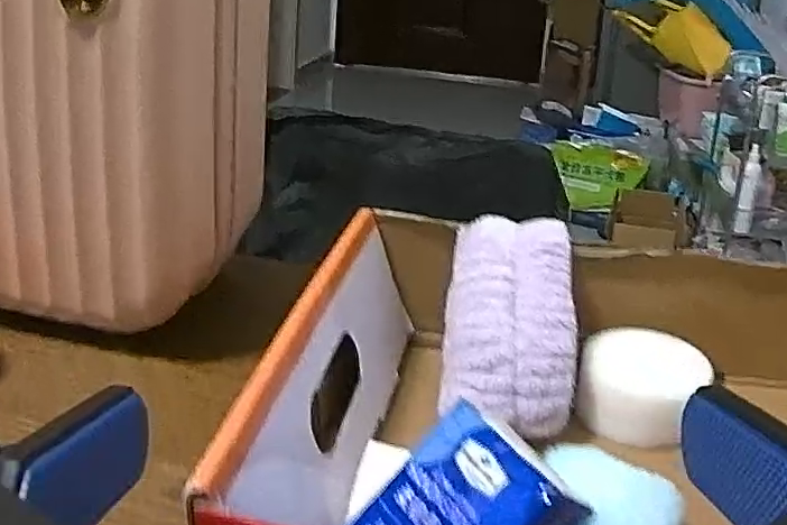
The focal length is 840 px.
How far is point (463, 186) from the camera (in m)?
1.157
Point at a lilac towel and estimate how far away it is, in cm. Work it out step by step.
Location: (511, 316)
Opposite edges: (444, 322), (576, 332)
Size in pixels = √((576 - 444)² + (332 - 322)²) = 132 px
Real size ≈ 5.5 cm
Depth = focal length × real size / size in pixels = 840 × 5.5 / 132 = 35.0 cm
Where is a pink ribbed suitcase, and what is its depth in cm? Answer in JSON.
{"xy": [7, 63], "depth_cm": 34.4}
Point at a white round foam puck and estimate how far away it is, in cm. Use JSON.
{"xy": [636, 381], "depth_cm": 34.6}
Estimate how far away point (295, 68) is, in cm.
433.0
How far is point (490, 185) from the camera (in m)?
1.146
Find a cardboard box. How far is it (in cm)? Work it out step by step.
Location: (648, 220)
Opposite edges: (612, 216), (688, 224)
Size in pixels = √((688 - 612)² + (224 - 216)²) = 76 px
Real size ≈ 19.5 cm
Depth = focal length × real size / size in pixels = 840 × 19.5 / 76 = 215.5 cm
